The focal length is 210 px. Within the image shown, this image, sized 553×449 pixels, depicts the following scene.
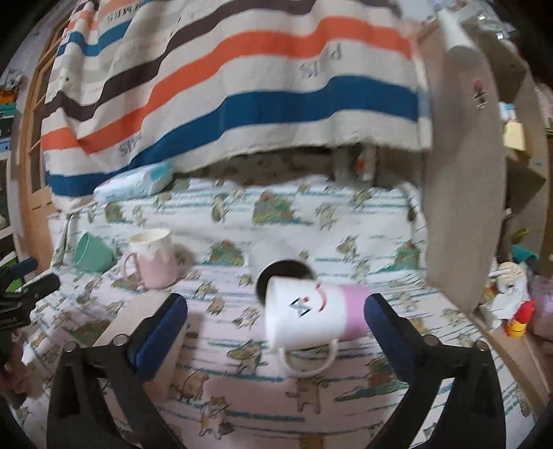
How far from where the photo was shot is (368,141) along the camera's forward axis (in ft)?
0.918

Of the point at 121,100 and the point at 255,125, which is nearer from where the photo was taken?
the point at 255,125

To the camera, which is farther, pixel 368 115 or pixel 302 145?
pixel 302 145

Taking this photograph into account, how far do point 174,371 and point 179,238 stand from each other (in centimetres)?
29.0

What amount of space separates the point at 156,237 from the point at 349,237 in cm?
36.8

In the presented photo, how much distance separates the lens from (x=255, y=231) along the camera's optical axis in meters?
0.392

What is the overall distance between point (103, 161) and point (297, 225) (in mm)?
567

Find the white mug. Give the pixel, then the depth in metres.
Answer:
(304, 314), 0.177 metres

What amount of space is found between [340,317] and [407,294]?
0.185 metres

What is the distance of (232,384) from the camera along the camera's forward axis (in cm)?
16.1

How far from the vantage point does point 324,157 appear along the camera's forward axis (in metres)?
0.502

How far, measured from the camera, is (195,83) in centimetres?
33.5

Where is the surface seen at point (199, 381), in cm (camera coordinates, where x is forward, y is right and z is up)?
(16.0, -7.5, -14.5)

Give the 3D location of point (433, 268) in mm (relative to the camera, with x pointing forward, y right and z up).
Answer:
(316, 294, -67)

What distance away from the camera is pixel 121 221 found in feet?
1.326

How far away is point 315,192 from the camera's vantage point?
0.370 meters

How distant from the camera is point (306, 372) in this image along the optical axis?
6.44 inches

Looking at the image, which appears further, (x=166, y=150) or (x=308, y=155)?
(x=308, y=155)
